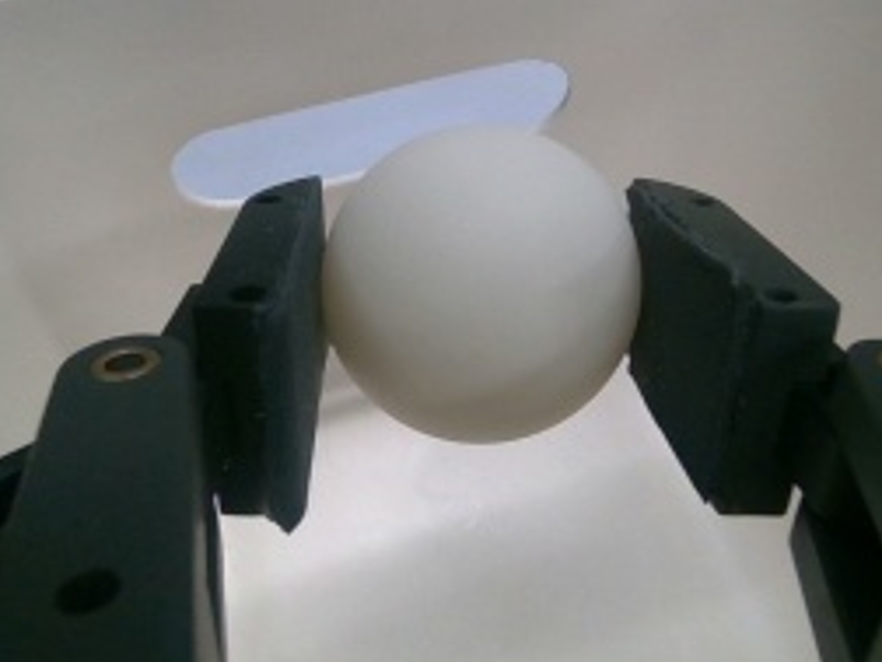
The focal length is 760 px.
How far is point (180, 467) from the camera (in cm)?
6.4
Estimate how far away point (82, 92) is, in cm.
12.6
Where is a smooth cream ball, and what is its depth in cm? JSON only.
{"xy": [481, 250], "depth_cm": 10.0}
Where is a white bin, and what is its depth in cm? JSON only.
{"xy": [827, 71], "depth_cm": 13.8}
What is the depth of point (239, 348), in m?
0.082
